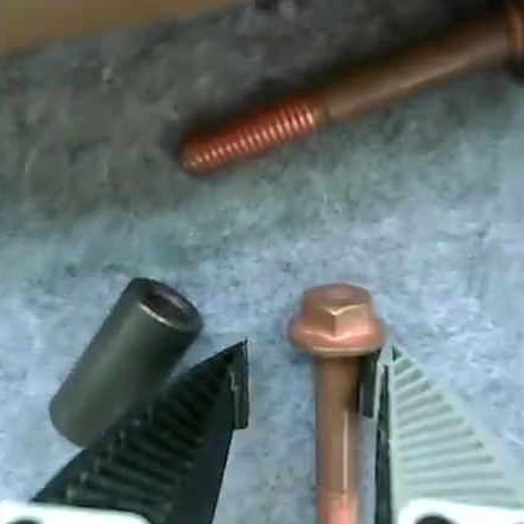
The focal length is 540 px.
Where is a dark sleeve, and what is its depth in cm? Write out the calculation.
Location: (126, 361)
Opposite edges: (69, 441), (176, 290)
Apparent size = √((176 − 69)² + (441 − 290)²) = 185 px
Real size ≈ 3.8 cm
Depth = focal length × real size / apparent size = 540 × 3.8 / 185 = 11.1 cm
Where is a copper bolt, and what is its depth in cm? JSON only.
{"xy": [338, 348], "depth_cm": 10.7}
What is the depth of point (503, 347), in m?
0.119
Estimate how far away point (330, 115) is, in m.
0.102
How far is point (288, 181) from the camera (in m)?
0.112
